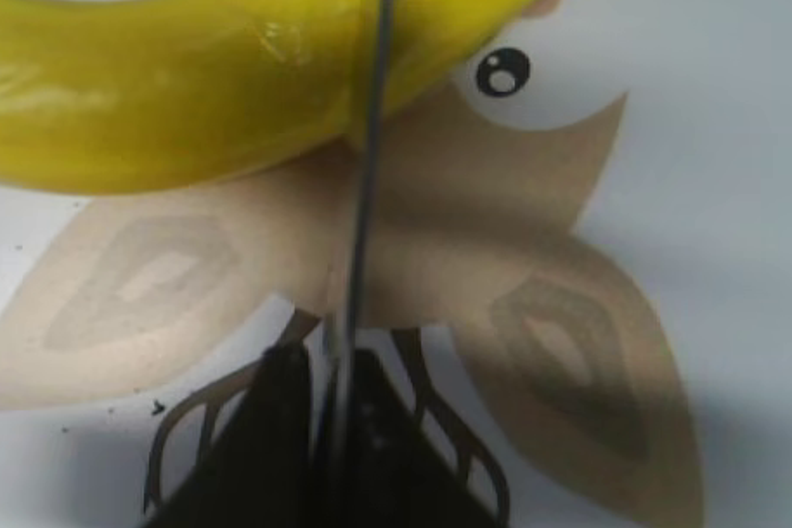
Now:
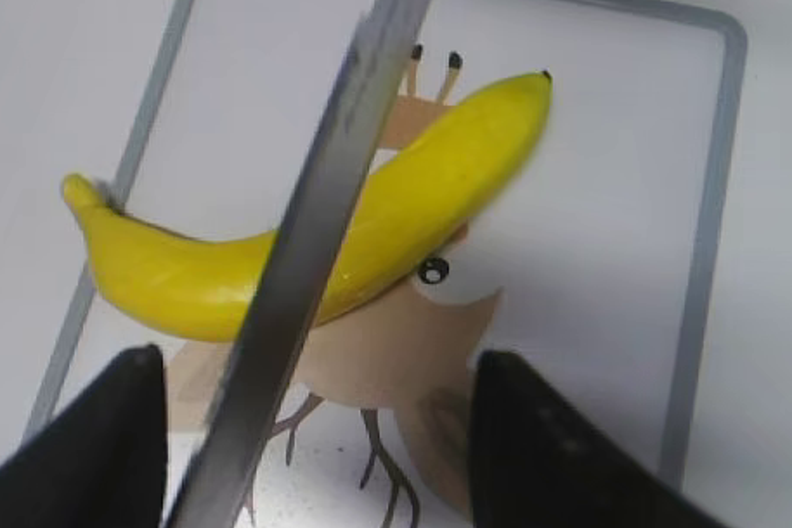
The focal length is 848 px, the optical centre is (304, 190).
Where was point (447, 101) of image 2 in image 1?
out of view
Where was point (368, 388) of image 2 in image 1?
[400, 292]
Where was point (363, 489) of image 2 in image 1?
hidden
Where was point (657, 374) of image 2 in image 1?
out of view
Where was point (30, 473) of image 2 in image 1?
on the gripper
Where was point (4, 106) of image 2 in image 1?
out of view
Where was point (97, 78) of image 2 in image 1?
out of view
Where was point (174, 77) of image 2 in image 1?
out of view
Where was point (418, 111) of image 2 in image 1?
out of view
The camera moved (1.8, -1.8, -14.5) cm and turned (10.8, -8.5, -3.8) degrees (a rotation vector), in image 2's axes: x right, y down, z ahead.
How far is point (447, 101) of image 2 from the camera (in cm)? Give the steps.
In image 1: out of view, so can't triangulate
Depth ≈ 32.4 cm
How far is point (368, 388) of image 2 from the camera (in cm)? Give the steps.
In image 1: (400, 292)
Lens distortion: small
Without the rotation = (400, 292) rotated by (-10.8, 8.5, 3.8) degrees = (525, 477)
Disparity in x = 525 - 368 = 157 px
Pixels from centre = 525 - 304 = 221 px
Depth = (focal length · move right - pixels from centre · move ahead) / disparity = (848 · 1.8 - 221 · (-14.5)) / 157 = (1526.4 - (-3204.5)) / 157 = 4730.9 / 157 = 30.1 cm
